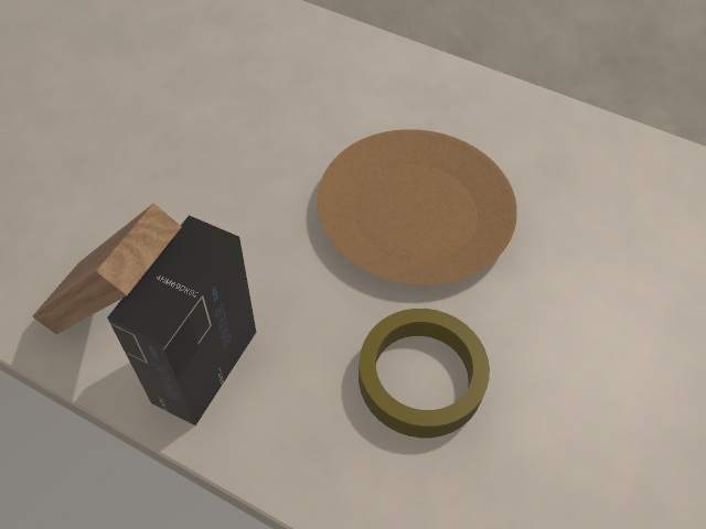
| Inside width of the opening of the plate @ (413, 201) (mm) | 181 |
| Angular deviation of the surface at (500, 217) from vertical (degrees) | 66 |
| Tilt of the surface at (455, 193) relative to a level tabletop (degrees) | 0 |
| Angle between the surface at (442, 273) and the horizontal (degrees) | 24 |
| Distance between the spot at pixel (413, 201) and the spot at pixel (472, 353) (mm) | 176 |
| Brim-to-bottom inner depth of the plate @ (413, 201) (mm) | 14 |
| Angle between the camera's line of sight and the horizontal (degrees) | 56 |
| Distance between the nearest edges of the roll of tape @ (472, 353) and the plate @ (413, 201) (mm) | 27 |
